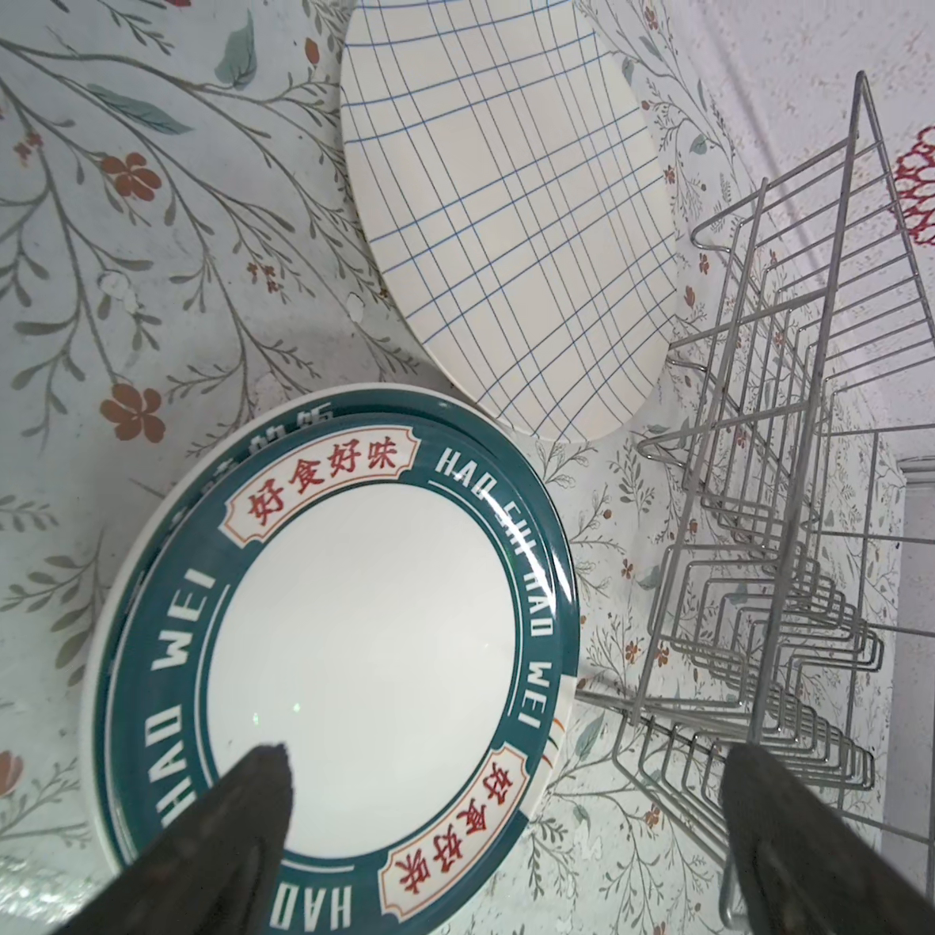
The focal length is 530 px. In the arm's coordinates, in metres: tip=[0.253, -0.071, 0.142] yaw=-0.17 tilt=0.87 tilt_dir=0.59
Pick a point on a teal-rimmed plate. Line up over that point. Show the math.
Teal-rimmed plate: at (343, 611)
Where the gripper would land: (271, 652)
Error right in the image ≈ 0.028 m
Error up in the image ≈ 0.010 m
Image right, in the arm's axes = (cos(yaw), sin(yaw)) = (cos(-0.17), sin(-0.17)) = (0.986, -0.169)
Image up, in the arm's axes = (-sin(yaw), cos(yaw)) = (0.169, 0.986)
Move = error right × image right + error up × image up = 0.028 × (0.986, -0.169) + 0.010 × (0.169, 0.986) = (0.029, 0.005) m
New position = tip + move = (0.253, -0.071) + (0.029, 0.005) = (0.282, -0.066) m
Length of the move = √(0.029² + 0.005²) = 0.029 m
Lined up before moving (within 0.02 m)? 0.029 ≥ 0.02, so no
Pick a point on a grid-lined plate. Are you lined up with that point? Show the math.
Grid-lined plate: at (502, 156)
Where the gripper would land: (271, 652)
Error right in the image ≈ 0.113 m
Error up in the image ≈ 0.227 m
Image right, in the arm's axes = (cos(yaw), sin(yaw)) = (cos(-0.17), sin(-0.17)) = (0.986, -0.169)
Image up, in the arm's axes = (-sin(yaw), cos(yaw)) = (0.169, 0.986)
Move = error right × image right + error up × image up = 0.113 × (0.986, -0.169) + 0.227 × (0.169, 0.986) = (0.150, 0.205) m
New position = tip + move = (0.253, -0.071) + (0.150, 0.205) = (0.403, 0.134) m
Length of the move = √(0.150² + 0.205²) = 0.254 m
Lined up (within 0.02 m)? 0.254 ≥ 0.02, so no
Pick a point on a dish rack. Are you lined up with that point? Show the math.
Dish rack: at (771, 641)
Where the gripper would land: (271, 652)
Error right in the image ≈ 0.160 m
Error up in the image ≈ -0.003 m
Image right, in the arm's axes = (cos(yaw), sin(yaw)) = (cos(-0.17), sin(-0.17)) = (0.986, -0.169)
Image up, in the arm's axes = (-sin(yaw), cos(yaw)) = (0.169, 0.986)
Move = error right × image right + error up × image up = 0.160 × (0.986, -0.169) + (-0.003) × (0.169, 0.986) = (0.157, -0.030) m
New position = tip + move = (0.253, -0.071) + (0.157, -0.030) = (0.410, -0.101) m
Length of the move = √(0.157² + (-0.030)²) = 0.160 m
Lined up (within 0.02 m)? 0.160 ≥ 0.02, so no
